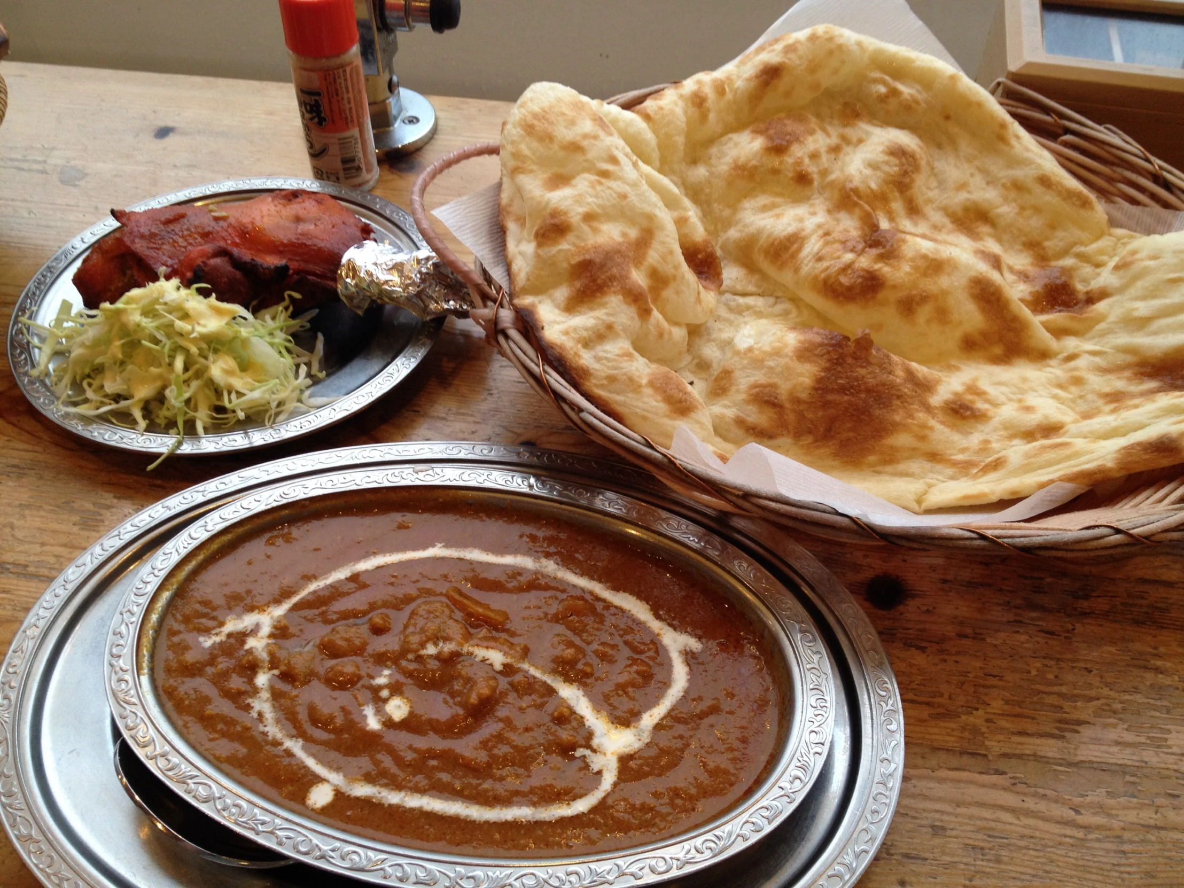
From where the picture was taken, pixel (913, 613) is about 0.44 metres away.
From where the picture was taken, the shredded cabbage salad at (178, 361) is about 0.48 metres away.
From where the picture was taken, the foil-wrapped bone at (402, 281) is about 0.50 metres away.
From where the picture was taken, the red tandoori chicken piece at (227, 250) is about 0.51 metres away.
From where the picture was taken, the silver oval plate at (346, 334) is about 0.53 metres away.
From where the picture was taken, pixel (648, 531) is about 0.43 metres away.
